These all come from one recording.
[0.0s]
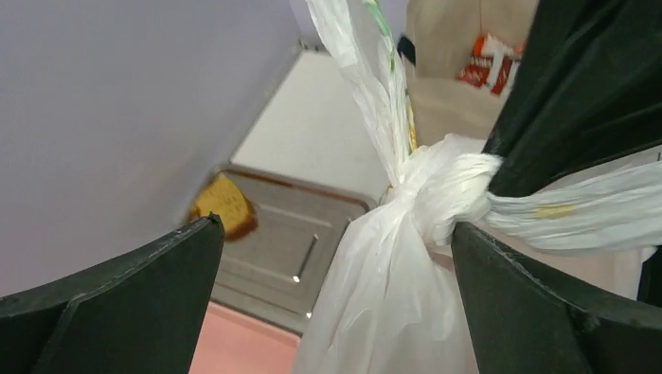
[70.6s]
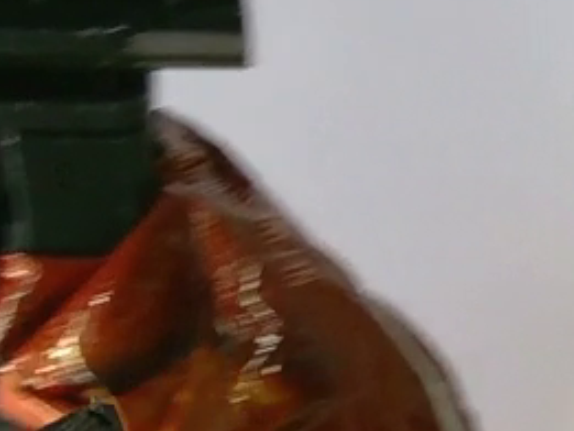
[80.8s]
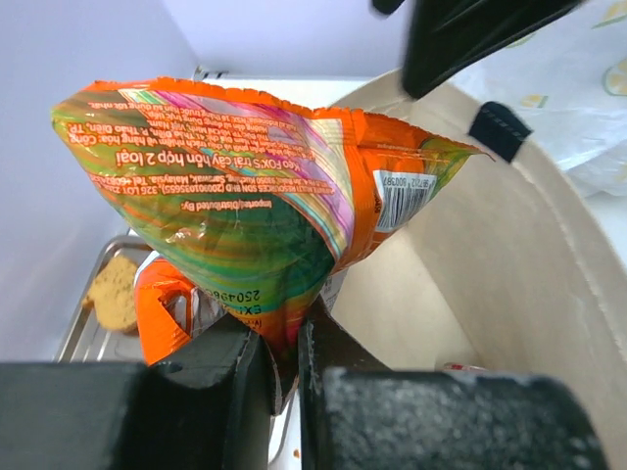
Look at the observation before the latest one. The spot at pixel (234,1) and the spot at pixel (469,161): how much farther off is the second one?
0.485 metres
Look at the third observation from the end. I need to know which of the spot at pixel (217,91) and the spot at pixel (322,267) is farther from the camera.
The spot at pixel (217,91)
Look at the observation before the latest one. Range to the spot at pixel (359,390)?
0.161 metres
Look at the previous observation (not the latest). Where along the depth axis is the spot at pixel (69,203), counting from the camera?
0.163 metres
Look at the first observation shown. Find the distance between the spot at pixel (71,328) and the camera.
0.073 metres
